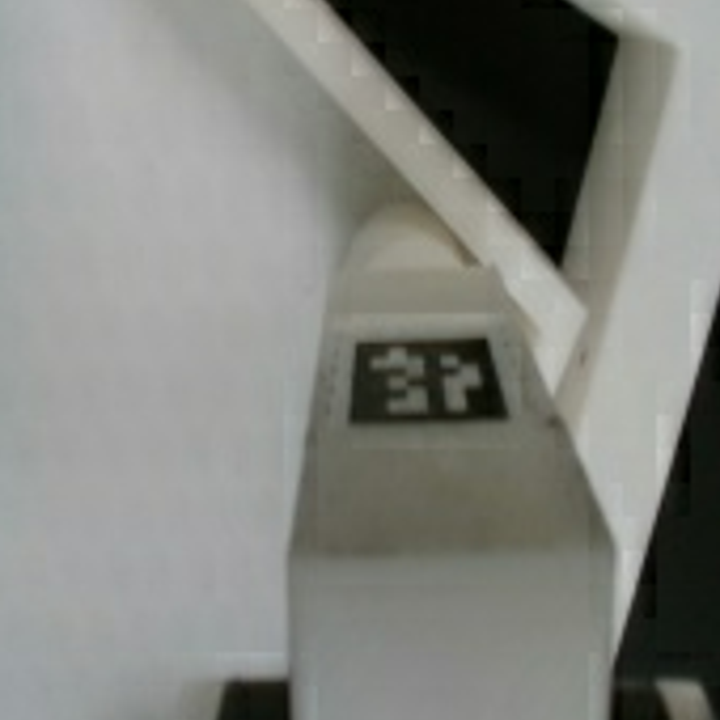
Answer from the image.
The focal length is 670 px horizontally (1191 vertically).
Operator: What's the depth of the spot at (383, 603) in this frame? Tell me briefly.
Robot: The spot at (383, 603) sits about 2.6 in away.
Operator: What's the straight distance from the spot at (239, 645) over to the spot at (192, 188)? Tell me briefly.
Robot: That's roughly 2.5 in.
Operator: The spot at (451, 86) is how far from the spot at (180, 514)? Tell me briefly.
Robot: 3.4 in or so.
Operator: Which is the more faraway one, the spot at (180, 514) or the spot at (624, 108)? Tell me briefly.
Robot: The spot at (180, 514) is the farther one.
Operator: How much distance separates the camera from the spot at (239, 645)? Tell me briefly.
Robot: That's 6.6 in.
